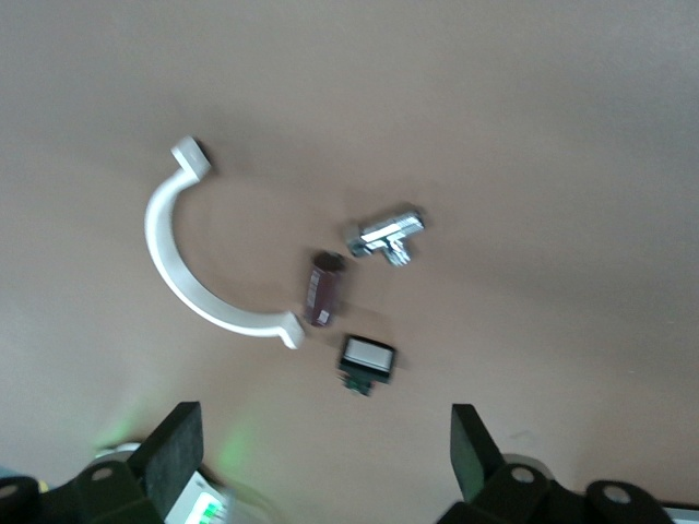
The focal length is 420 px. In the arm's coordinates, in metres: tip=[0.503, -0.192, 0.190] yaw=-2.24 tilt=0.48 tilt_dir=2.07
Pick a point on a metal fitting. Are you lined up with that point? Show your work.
Metal fitting: at (386, 234)
Going straight down, the gripper lands at: (386, 231)
Offset right in the image ≈ 0.000 m
Offset up in the image ≈ -0.002 m
Image right, in the arm's axes = (cos(yaw), sin(yaw)) = (cos(-2.24), sin(-2.24)) = (-0.620, -0.784)
Image up, in the arm's axes = (-sin(yaw), cos(yaw)) = (0.784, -0.620)
Move = offset right × image right + offset up × image up = 0.000 × (-0.620, -0.784) + (-0.002) × (0.784, -0.620) = (-0.002, 0.001) m
New position = tip + move = (0.503, -0.192) + (-0.002, 0.001) = (0.501, -0.191) m
Distance to move = √((-0.002)² + 0.001²) = 0.002 m
Lined up (within 0.02 m)? 0.002 < 0.02, so yes
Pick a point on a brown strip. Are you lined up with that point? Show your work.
Brown strip: at (323, 287)
Going straight down, the gripper lands at: (386, 231)
Offset right in the image ≈ -0.049 m
Offset up in the image ≈ -0.052 m
Image right, in the arm's axes = (cos(yaw), sin(yaw)) = (cos(-2.24), sin(-2.24)) = (-0.620, -0.784)
Image up, in the arm's axes = (-sin(yaw), cos(yaw)) = (0.784, -0.620)
Move = offset right × image right + offset up × image up = -0.049 × (-0.620, -0.784) + (-0.052) × (0.784, -0.620) = (-0.010, 0.071) m
New position = tip + move = (0.503, -0.192) + (-0.010, 0.071) = (0.493, -0.121) m
Distance to move = √((-0.010)² + 0.071²) = 0.072 m
Lined up (within 0.02 m)? 0.072 ≥ 0.02, so no
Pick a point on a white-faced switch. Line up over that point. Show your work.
White-faced switch: at (367, 362)
Going straight down, the gripper lands at: (386, 231)
Offset right in the image ≈ -0.012 m
Offset up in the image ≈ -0.130 m
Image right, in the arm's axes = (cos(yaw), sin(yaw)) = (cos(-2.24), sin(-2.24)) = (-0.620, -0.784)
Image up, in the arm's axes = (-sin(yaw), cos(yaw)) = (0.784, -0.620)
Move = offset right × image right + offset up × image up = -0.012 × (-0.620, -0.784) + (-0.130) × (0.784, -0.620) = (-0.094, 0.090) m
New position = tip + move = (0.503, -0.192) + (-0.094, 0.090) = (0.409, -0.102) m
Distance to move = √((-0.094)² + 0.090²) = 0.130 m
Already lined up (within 0.02 m)? 0.130 ≥ 0.02, so no
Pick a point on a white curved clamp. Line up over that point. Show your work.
White curved clamp: at (182, 277)
Going straight down, the gripper lands at: (386, 231)
Offset right in the image ≈ -0.189 m
Offset up in the image ≈ -0.067 m
Image right, in the arm's axes = (cos(yaw), sin(yaw)) = (cos(-2.24), sin(-2.24)) = (-0.620, -0.784)
Image up, in the arm's axes = (-sin(yaw), cos(yaw)) = (0.784, -0.620)
Move = offset right × image right + offset up × image up = -0.189 × (-0.620, -0.784) + (-0.067) × (0.784, -0.620) = (0.065, 0.190) m
New position = tip + move = (0.503, -0.192) + (0.065, 0.190) = (0.568, -0.002) m
Distance to move = √(0.065² + 0.190²) = 0.201 m
Already lined up (within 0.02 m)? 0.201 ≥ 0.02, so no
